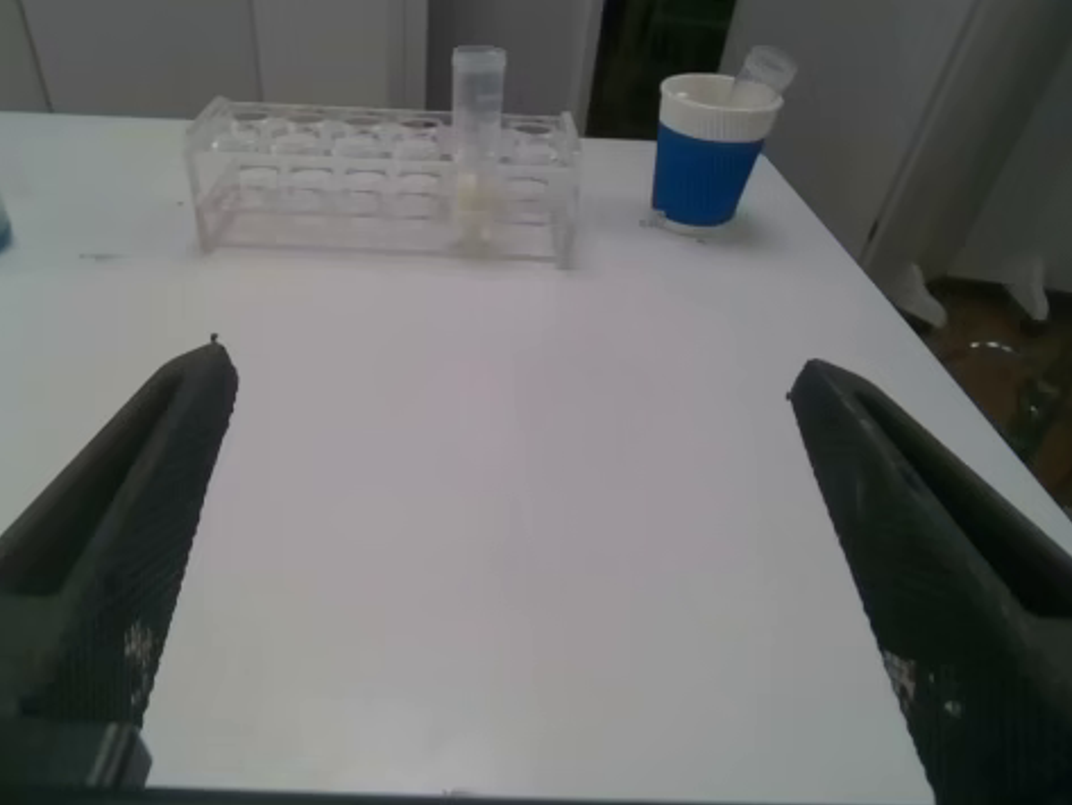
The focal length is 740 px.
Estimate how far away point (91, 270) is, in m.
0.446
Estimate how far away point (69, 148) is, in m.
0.594
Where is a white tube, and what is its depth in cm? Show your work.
Position in the image: (477, 141)
Edge pixels: (478, 46), (478, 255)
Span in the image = 255 − 46 = 209 px
Real span ≈ 12.2 cm
Depth = focal length × real span ÷ span in the image = 740 × 12.2 ÷ 209 = 43.2 cm
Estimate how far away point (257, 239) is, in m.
0.480
